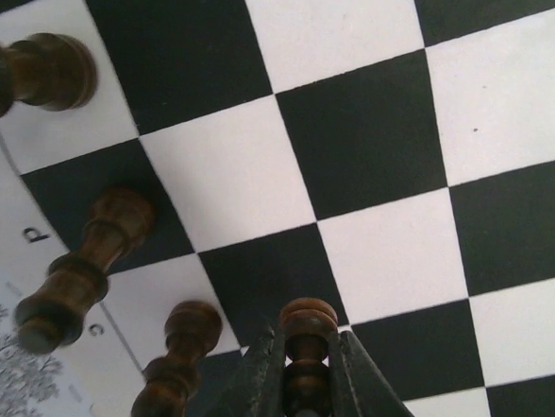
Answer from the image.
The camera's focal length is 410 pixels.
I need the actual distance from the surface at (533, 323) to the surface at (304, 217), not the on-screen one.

~8.0 cm

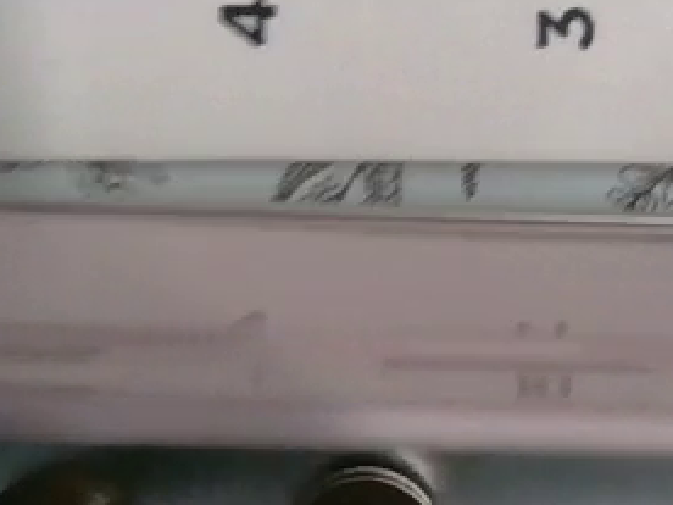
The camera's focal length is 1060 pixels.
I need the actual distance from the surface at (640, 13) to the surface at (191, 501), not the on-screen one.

~7.9 cm

